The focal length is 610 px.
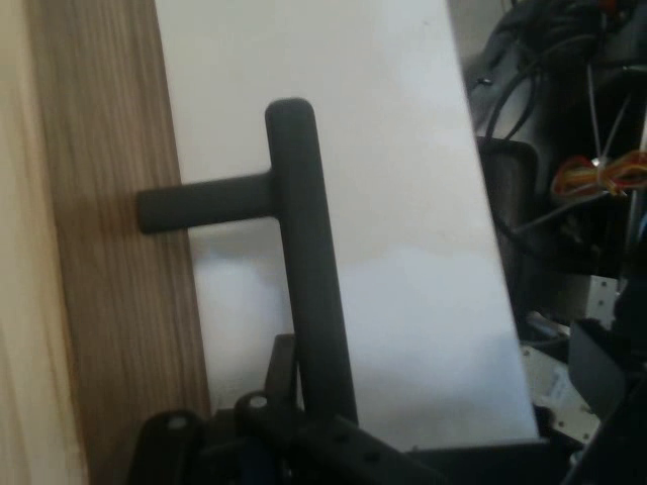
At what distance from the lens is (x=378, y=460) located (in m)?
0.100

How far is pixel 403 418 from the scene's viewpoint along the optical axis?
0.244m

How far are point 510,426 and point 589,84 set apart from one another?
42.9cm

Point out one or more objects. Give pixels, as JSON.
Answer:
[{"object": "handle", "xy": [304, 254]}]

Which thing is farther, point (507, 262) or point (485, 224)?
point (507, 262)

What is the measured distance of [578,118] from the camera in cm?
63.1

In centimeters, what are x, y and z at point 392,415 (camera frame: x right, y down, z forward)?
(2.7, 6.9, 24.4)

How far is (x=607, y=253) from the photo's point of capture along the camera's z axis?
0.561 m

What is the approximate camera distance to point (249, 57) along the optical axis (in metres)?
0.253

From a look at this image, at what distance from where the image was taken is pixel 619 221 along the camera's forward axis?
546 millimetres

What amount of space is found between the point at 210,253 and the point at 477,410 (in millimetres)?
124

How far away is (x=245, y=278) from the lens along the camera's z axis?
247mm

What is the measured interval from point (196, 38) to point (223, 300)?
10.9 cm

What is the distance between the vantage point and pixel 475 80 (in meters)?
0.695

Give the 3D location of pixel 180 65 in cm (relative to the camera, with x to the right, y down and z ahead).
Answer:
(-5.9, -7.3, 25.4)

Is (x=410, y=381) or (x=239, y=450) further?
(x=410, y=381)

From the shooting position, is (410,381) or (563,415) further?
(563,415)

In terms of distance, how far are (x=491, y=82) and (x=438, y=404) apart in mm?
516
